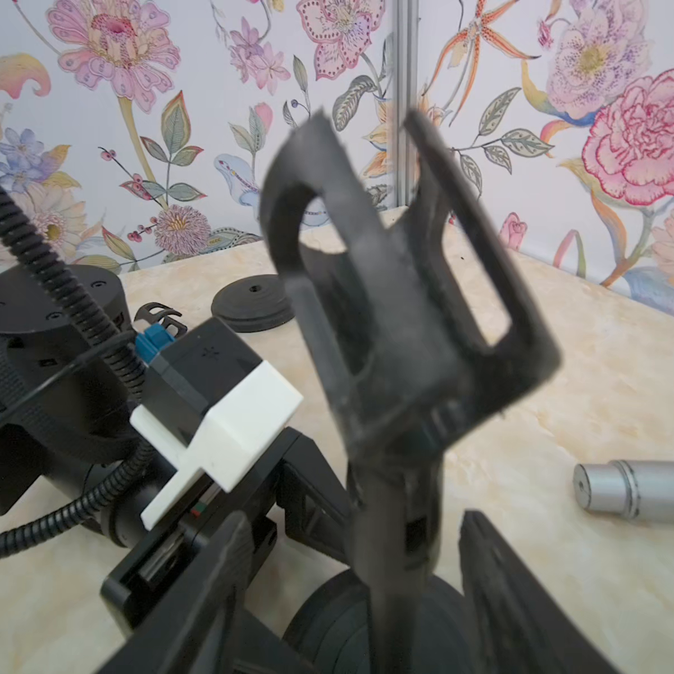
Depth aside, aligning with the black disc located at [328, 628] needs a move of 1.3 cm to the left and 10.6 cm down.
Ignoring sideways offset, the black disc located at [328, 628] is ahead of the fingertips along the gripper's axis by 3.4 cm.
